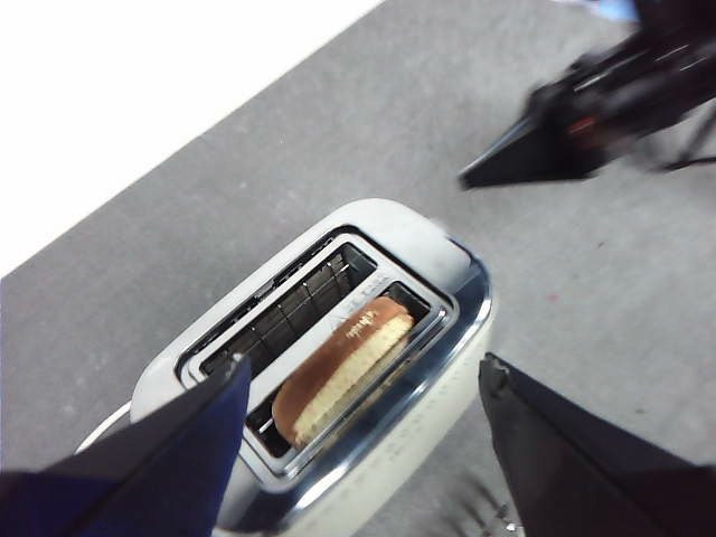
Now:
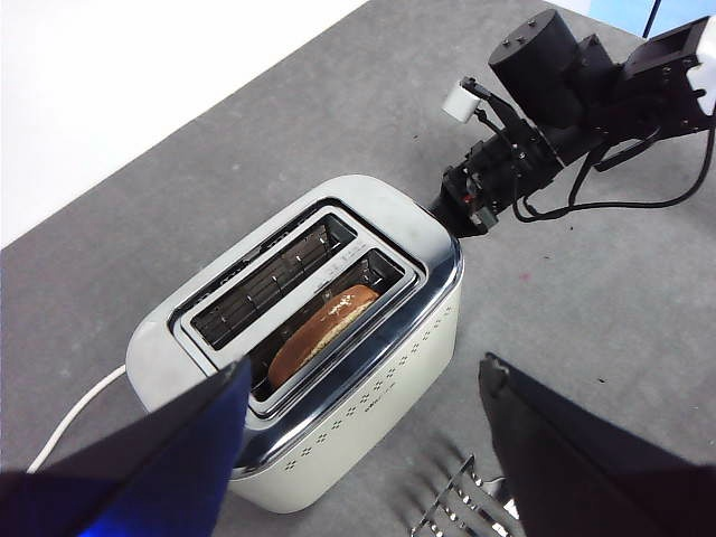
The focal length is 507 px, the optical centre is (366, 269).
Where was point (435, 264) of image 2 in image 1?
[464, 299]
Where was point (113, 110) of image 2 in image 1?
[115, 129]
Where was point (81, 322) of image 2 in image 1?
[85, 354]
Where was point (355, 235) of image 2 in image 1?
[375, 266]
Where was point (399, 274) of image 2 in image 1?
[425, 309]
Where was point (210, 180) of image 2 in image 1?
[217, 200]
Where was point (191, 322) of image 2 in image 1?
[200, 367]
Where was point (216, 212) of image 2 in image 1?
[224, 233]
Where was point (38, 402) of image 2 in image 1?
[42, 440]
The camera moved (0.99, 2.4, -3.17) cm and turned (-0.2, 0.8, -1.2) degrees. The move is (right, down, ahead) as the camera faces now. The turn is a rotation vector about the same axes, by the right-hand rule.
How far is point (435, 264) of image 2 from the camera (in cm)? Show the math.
Same point in image 1: (464, 299)
Lens distortion: small
With the camera's turn undone = (464, 299) rotated by (0.2, -0.8, 1.2) degrees = (456, 299)
Shift in y = 299 - 264 = 35 px
Pixels from centre = 299 - 269 = 30 px
Depth = (focal length * move down - pixels from centre * move ahead) / shift = (507 * 2.4 - 30 * (-3.17)) / 35 = (1216.8 - (-95.1)) / 35 = 1311.9 / 35 = 37.5 cm
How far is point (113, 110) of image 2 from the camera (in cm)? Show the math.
Same point in image 1: (115, 129)
Lens distortion: small
With the camera's turn undone = (115, 129) rotated by (0.2, -0.8, 1.2) degrees = (109, 121)
Shift in y = 121 - 110 = 11 px
Pixels from centre = 121 - 269 = -148 px
Depth = (focal length * move down - pixels from centre * move ahead) / shift = (507 * 2.4 - (-148) * (-3.17)) / 11 = (1216.8 - 469.16) / 11 = 747.64 / 11 = 68.0 cm
